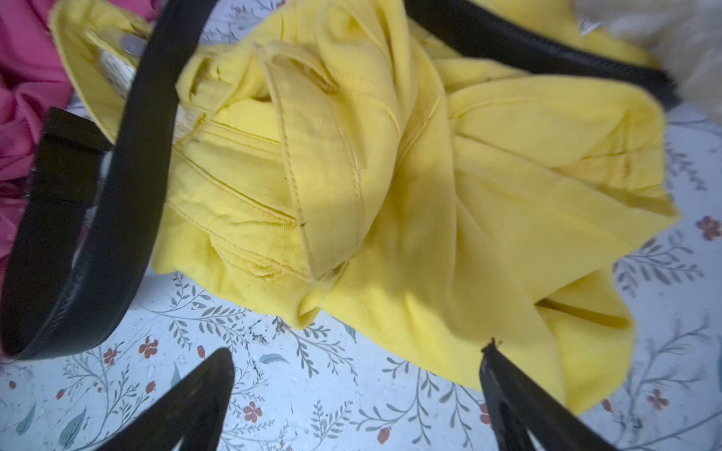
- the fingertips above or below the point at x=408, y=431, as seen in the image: Above.
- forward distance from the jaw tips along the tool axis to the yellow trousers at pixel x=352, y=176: 63 millimetres.
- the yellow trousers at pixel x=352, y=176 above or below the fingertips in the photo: Above.
